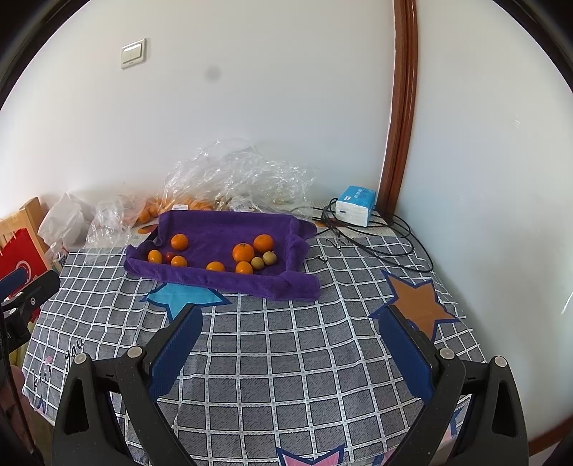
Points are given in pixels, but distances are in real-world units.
From the spot at (108,189), how far is the spot at (201,113)?
Answer: 42.5 centimeters.
From the spot at (404,106), how far is the spot at (465,327)?
Answer: 60.6 centimeters.
From the spot at (296,65), how far is the spot at (314,160)?
Answer: 29.5 centimeters.
